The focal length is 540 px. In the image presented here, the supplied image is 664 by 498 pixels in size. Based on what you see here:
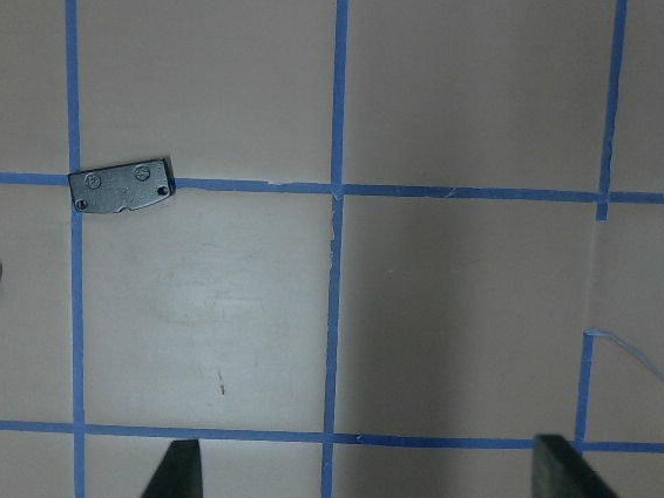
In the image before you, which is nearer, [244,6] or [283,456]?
[244,6]

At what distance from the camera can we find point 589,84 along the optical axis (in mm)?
490

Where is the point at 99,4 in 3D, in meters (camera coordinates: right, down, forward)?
(-0.205, -0.216, 0.477)

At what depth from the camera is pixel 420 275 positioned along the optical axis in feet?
1.665

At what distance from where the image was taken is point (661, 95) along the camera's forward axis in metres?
0.492

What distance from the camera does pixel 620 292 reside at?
51.1cm

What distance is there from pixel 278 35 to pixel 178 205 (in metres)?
0.177

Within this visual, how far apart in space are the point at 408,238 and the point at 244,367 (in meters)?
0.197

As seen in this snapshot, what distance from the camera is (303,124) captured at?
0.491 m

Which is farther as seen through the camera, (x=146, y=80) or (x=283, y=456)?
(x=283, y=456)

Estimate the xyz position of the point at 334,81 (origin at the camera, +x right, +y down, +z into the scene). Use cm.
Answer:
(0.3, -15.0, 48.7)

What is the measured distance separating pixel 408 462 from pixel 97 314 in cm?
32.9

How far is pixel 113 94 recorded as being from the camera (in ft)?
1.594

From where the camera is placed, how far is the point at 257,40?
482mm

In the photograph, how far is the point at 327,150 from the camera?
49.4cm

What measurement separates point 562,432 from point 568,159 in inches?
10.21

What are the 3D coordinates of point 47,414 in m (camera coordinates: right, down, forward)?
(-0.275, 0.160, 0.518)

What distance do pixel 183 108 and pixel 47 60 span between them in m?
0.128

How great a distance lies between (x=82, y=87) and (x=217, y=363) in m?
0.281

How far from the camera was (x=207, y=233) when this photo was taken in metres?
0.501
